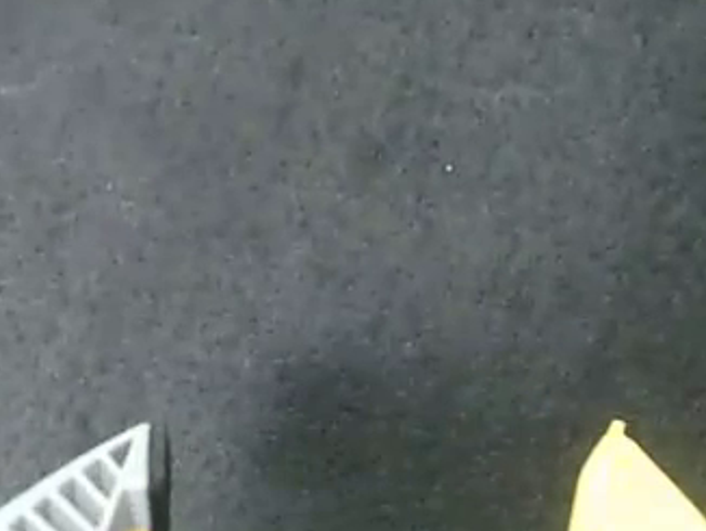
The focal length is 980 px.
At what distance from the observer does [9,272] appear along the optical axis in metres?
0.139

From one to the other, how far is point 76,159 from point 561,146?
69 millimetres

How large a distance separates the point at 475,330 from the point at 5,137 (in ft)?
0.241

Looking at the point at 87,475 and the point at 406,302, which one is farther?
the point at 406,302

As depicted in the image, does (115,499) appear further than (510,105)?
No

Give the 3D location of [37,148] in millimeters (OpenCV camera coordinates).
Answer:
(-46, -17, 139)

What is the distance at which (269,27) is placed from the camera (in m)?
0.142

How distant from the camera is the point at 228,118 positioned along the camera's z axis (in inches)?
5.57

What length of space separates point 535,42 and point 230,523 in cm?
8.1

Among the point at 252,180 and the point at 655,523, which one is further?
the point at 252,180

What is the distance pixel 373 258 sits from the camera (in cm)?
14.4

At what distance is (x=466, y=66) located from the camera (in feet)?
0.474

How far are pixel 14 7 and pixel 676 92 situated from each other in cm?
9.5

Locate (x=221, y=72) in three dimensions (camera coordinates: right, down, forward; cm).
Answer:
(-1.9, -2.8, 14.1)

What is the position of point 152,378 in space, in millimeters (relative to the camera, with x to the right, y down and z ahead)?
(-29, 16, 141)

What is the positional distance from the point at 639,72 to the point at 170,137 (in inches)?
2.62

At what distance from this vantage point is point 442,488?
146 mm

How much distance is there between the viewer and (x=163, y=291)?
141 mm

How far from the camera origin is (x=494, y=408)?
146 millimetres

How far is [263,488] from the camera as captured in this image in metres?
0.143

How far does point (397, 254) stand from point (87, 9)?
57 millimetres
